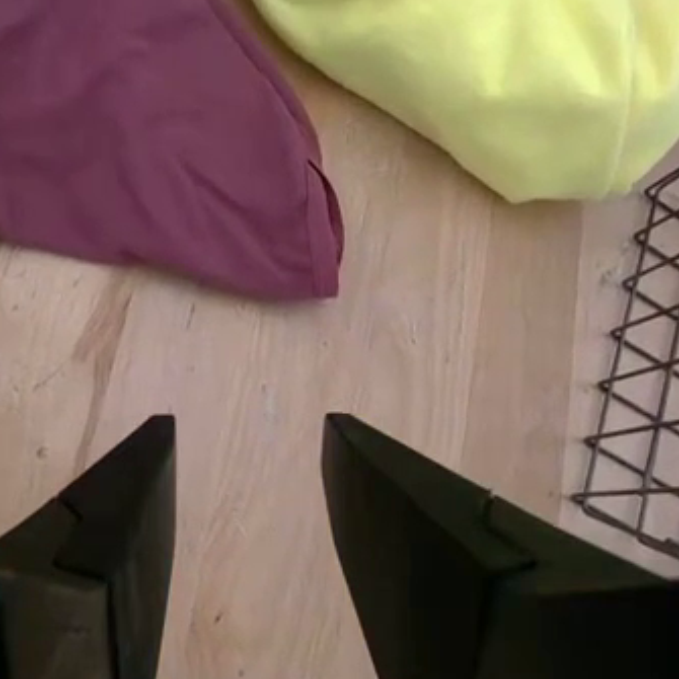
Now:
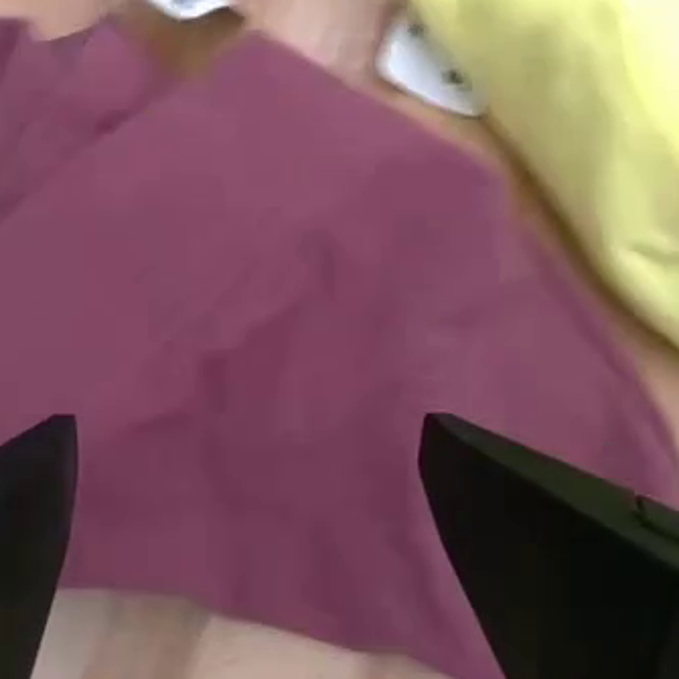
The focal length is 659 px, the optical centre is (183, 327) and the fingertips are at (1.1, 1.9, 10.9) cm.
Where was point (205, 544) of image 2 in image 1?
out of view
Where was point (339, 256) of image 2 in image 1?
out of view
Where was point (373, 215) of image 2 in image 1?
out of view
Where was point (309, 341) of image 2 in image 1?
[45, 44]
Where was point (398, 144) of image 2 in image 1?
out of view
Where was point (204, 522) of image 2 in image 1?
out of view
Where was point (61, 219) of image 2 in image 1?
out of view
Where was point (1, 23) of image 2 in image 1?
out of view
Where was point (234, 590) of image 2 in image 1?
[13, 220]
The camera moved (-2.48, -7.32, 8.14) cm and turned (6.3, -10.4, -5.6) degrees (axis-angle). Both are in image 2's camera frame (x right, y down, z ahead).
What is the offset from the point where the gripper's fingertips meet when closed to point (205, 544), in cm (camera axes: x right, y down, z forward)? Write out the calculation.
In image 1: out of view, so can't triangulate
Estimated depth: about 14.1 cm
Right of the camera = (x - centre x) * depth / focal length = (205 - 183) * 14.1 / 659 = 0.5 cm
Down from the camera = (y - centre y) * depth / focal length = (544 - 327) * 14.1 / 659 = 4.6 cm
Offset = (right, down, depth) - fingertips = (0.5, 4.6, 14.1) - (1.1, 1.9, 10.9) = (-0.6, 2.7, 3.2) cm
Between the fingers? no
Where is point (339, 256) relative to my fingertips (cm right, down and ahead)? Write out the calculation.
In image 1: out of view, so can't triangulate
Estimated depth: about 14.4 cm
Right of the camera = (x - centre x) * depth / focal length = (339 - 183) * 14.4 / 659 = 3.4 cm
Down from the camera = (y - centre y) * depth / focal length = (256 - 327) * 14.4 / 659 = -1.6 cm
Offset = (right, down, depth) - fingertips = (3.4, -1.6, 14.4) - (1.1, 1.9, 10.9) = (2.3, -3.5, 3.5) cm
Between the fingers? no
